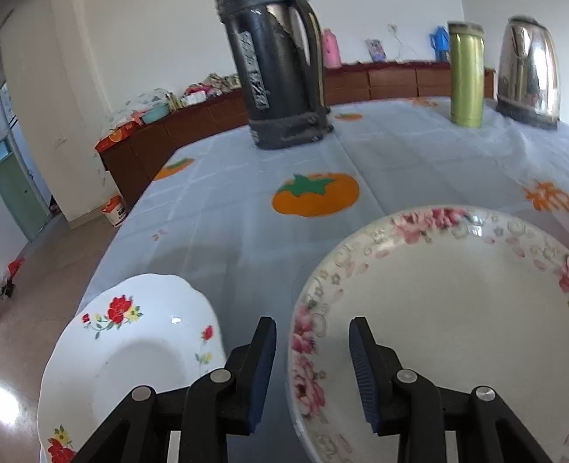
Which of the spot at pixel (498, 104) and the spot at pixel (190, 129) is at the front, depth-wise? the spot at pixel (498, 104)
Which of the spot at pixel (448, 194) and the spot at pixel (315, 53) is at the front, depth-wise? the spot at pixel (448, 194)
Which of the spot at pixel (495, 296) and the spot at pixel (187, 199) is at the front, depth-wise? the spot at pixel (495, 296)
